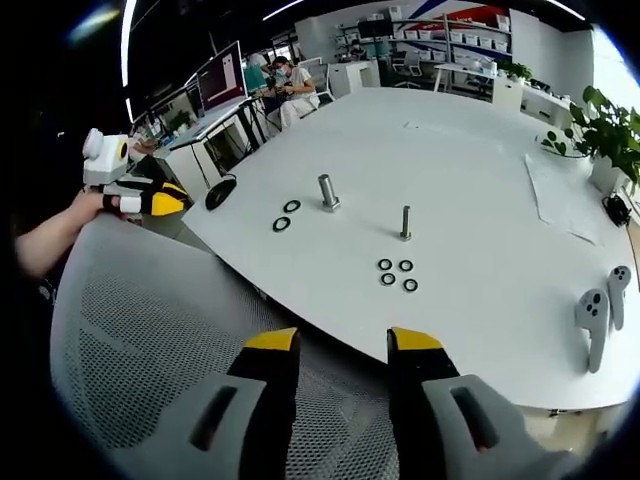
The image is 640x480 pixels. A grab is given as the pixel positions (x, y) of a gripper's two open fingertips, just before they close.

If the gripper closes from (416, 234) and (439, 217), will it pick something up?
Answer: No

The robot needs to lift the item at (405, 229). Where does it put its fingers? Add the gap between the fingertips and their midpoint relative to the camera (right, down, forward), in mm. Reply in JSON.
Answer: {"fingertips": [[395, 225], [416, 223]], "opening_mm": 31, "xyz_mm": [96, -18, 285]}

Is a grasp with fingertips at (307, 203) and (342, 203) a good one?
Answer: No

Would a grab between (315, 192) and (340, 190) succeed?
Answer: Yes

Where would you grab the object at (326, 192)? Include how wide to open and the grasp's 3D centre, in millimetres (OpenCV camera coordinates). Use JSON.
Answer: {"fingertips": [[316, 196], [339, 189]], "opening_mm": 40, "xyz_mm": [-16, -76, 352]}

